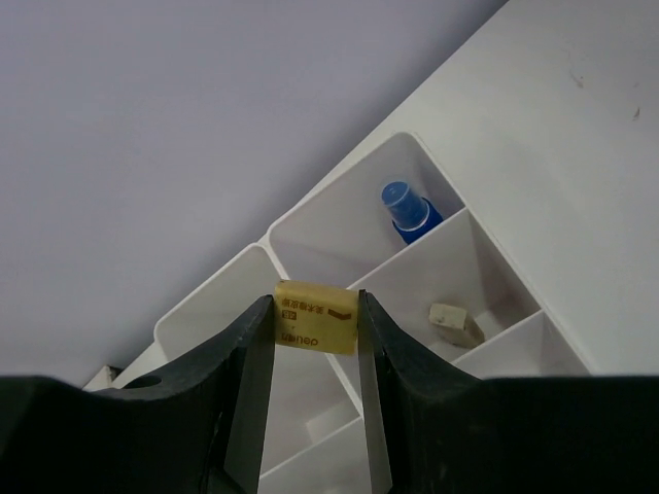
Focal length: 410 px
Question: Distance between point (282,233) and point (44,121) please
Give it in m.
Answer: I'd say 0.241 meters.

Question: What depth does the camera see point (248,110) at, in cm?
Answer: About 37.2 centimeters.

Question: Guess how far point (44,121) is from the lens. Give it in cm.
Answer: That's 31.8 centimeters.

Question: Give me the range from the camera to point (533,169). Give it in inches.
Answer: 11.5 inches, roughly.

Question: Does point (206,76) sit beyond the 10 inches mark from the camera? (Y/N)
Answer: Y

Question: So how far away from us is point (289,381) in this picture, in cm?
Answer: Around 25.0 centimeters.

